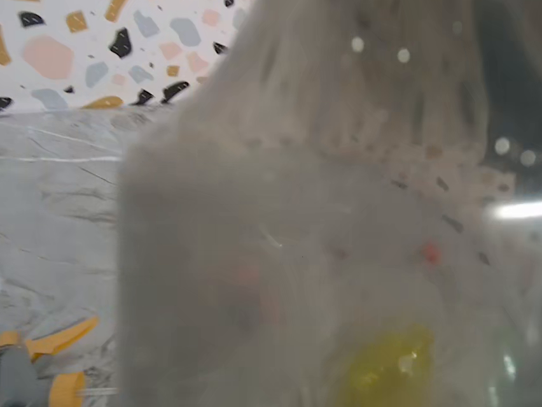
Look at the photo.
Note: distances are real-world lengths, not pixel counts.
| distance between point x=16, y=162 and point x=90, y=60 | 7 inches |
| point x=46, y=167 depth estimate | 24 inches |
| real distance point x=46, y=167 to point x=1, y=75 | 5 inches |
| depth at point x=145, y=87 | 31 inches |
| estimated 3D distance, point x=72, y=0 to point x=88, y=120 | 6 inches |
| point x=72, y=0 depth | 25 inches |
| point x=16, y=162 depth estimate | 24 inches |
